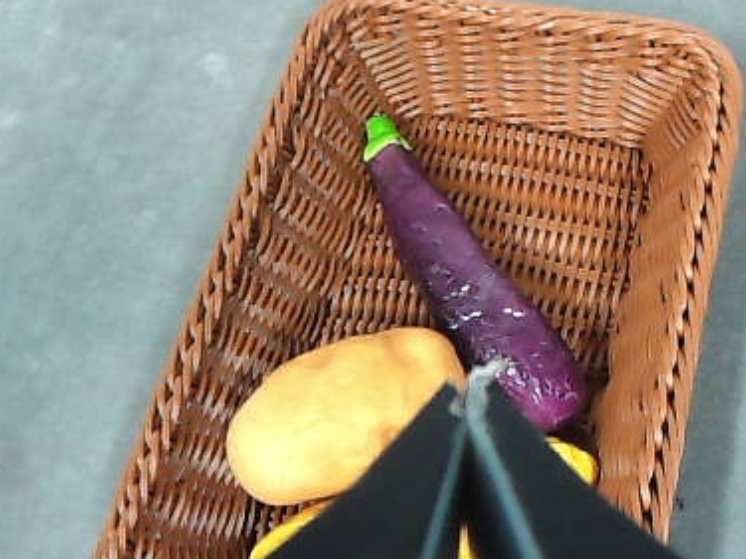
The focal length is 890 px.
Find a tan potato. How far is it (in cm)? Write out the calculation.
Position in the image: (329, 416)
Endpoints: (245, 491), (417, 329)
Size in pixels = √((417 - 245)² + (491 - 329)²) = 236 px
Actual size ≈ 8.5 cm
Depth = focal length · actual size / size in pixels = 890 · 8.5 / 236 = 32.1 cm
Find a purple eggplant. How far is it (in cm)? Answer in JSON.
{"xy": [464, 277], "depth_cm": 35.6}
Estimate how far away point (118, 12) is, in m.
0.498
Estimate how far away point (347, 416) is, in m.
0.319
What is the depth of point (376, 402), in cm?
32.1
